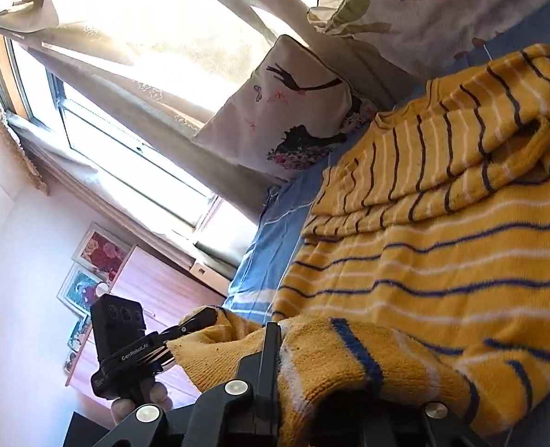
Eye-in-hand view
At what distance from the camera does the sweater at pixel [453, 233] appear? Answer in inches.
~7.4 inches.
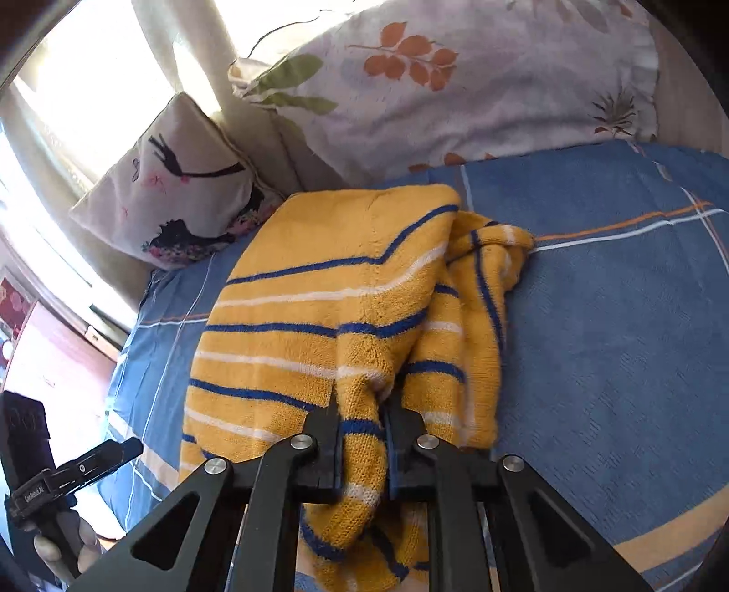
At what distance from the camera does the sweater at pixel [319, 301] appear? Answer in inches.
~6.0 inches.
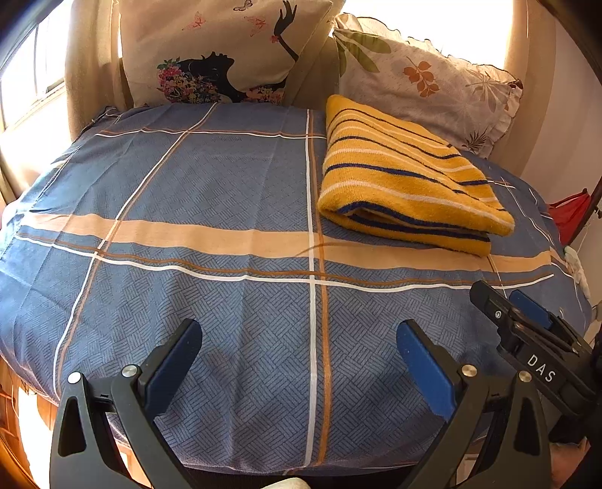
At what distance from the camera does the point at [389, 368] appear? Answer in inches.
~4.3 inches.
